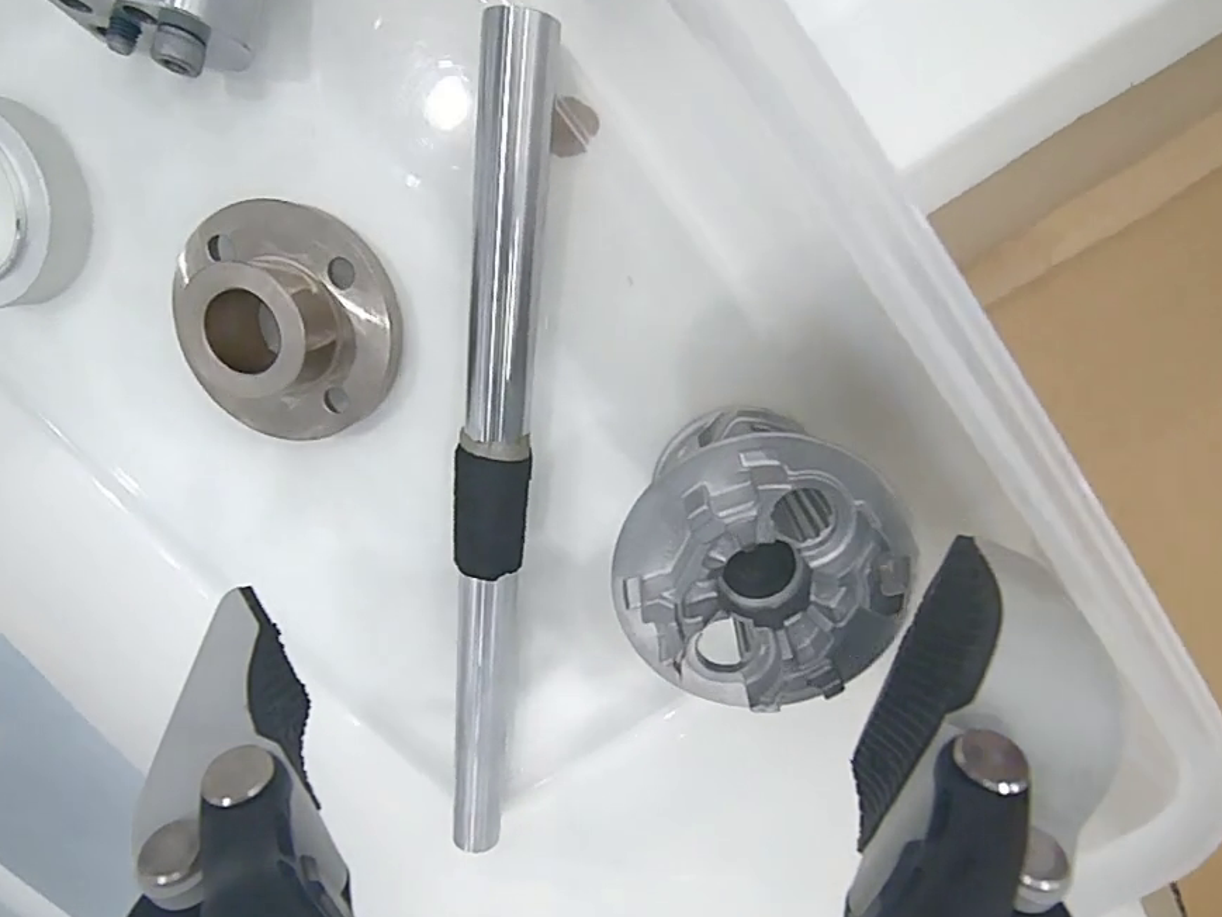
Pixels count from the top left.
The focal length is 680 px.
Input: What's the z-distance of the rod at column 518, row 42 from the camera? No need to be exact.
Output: 15 cm
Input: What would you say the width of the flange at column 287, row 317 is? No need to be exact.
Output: 5 cm
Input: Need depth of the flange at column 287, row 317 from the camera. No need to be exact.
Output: 15 cm
